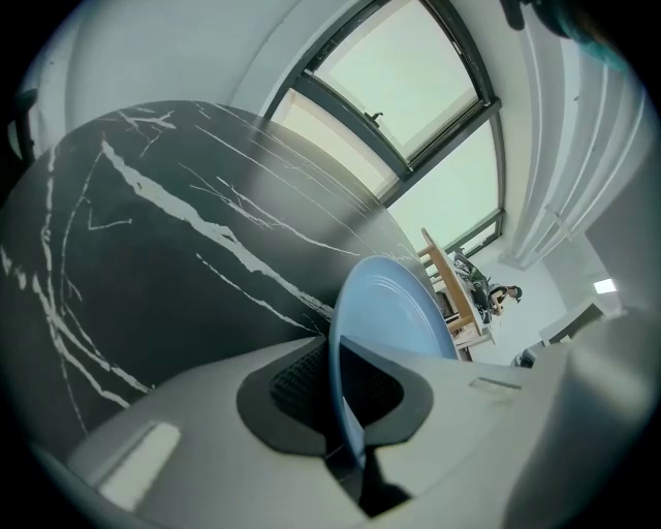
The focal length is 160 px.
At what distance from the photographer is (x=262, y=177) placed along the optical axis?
0.180 metres

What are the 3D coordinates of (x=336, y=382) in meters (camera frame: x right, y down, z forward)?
(0.004, 0.080, 0.087)

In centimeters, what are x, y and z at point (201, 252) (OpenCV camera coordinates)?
(-8.8, -0.6, 9.0)

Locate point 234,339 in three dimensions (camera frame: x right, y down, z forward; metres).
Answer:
(-0.055, 0.046, 0.078)

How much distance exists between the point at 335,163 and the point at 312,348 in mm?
541

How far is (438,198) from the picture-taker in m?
1.183

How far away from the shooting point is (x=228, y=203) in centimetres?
12.5

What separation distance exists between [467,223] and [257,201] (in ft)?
7.770

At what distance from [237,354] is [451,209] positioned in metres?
1.906

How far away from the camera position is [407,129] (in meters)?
0.726

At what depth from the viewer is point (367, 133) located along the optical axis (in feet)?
2.248

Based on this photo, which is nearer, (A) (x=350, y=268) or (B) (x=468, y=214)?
(A) (x=350, y=268)

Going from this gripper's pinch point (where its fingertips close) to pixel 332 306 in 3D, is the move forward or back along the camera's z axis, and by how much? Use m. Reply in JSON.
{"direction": "forward", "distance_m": 0.029}

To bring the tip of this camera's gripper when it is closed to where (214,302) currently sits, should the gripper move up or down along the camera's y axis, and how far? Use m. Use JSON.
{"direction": "up", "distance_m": 0.028}

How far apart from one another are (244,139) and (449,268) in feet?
3.775

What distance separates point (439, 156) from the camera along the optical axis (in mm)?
774

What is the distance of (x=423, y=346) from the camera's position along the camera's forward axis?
0.185 m

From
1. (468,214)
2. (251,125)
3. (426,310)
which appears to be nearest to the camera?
(426,310)

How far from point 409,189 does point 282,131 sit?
1043 millimetres

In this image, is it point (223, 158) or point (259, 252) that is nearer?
point (259, 252)

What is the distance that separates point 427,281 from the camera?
39.4 cm

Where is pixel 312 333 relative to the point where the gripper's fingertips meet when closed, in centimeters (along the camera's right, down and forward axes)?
(-2.1, 0.2, 0.2)

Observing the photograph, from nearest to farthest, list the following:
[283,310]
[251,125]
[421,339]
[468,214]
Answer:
[283,310] < [421,339] < [251,125] < [468,214]

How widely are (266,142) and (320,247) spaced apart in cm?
26.1

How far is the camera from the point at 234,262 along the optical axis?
10.3 centimetres

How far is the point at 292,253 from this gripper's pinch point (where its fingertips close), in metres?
0.081

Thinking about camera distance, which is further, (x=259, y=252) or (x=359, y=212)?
(x=359, y=212)
